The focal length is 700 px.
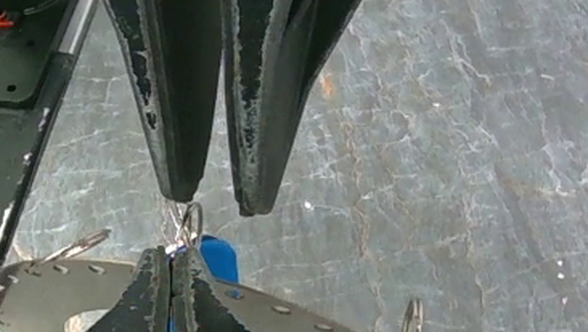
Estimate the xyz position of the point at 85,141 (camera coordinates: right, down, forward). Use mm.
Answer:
(-127, -15, 409)

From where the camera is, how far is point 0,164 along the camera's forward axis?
394mm

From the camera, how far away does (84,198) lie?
1.269 feet

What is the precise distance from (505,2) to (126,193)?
284 millimetres

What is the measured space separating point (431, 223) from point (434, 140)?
0.057 m

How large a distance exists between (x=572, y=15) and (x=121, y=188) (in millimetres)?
314

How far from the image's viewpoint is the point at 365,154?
414 mm

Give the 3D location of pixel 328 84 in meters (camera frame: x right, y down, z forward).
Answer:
(0.020, -0.051, 0.444)

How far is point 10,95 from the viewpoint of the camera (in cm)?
41.3

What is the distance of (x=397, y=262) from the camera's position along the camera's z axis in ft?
1.231

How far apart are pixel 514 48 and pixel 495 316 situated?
18.7 cm

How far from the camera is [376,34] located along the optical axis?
470mm

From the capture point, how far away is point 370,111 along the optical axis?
43.3cm

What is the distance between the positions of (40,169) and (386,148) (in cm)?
20.3

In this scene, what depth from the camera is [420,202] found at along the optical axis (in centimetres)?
39.8

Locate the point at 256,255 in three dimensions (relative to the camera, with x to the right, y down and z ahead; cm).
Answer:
(-2.1, 4.8, 37.2)

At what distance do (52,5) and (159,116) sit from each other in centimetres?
36.9

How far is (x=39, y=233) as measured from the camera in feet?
1.219
